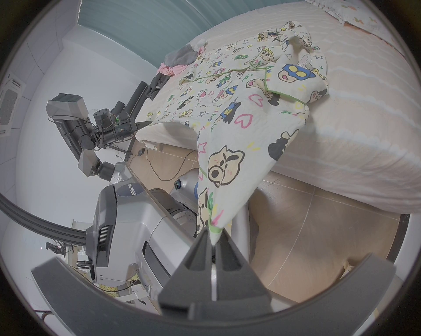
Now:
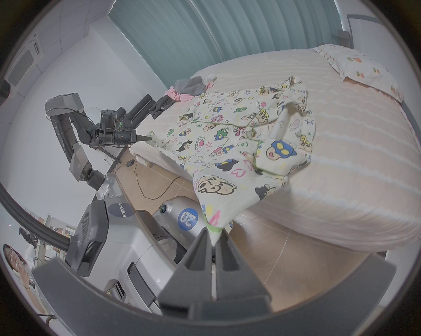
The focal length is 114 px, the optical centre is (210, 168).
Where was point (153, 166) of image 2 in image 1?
[163, 148]
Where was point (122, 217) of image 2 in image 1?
[131, 196]
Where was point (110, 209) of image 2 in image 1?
[119, 191]
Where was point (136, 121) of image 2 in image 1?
[137, 110]
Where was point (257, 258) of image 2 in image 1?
[281, 223]
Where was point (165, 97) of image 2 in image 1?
[158, 75]
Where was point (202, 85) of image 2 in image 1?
[194, 52]
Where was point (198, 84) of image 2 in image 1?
[189, 52]
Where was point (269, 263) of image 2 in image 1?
[295, 227]
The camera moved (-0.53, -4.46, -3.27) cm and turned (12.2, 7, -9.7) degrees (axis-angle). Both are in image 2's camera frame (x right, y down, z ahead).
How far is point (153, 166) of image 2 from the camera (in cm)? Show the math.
Same point in image 1: (163, 148)
Lens distortion: small
Without the rotation = (163, 148) rotated by (-12.2, -7, 9.7) degrees = (149, 163)
Disparity in x = 149 - 153 = -4 px, too small to triangulate
Depth ≈ 129.7 cm
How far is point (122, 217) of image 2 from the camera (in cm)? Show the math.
Same point in image 1: (131, 196)
Lens distortion: too large to triangulate
Depth ≈ 21.4 cm
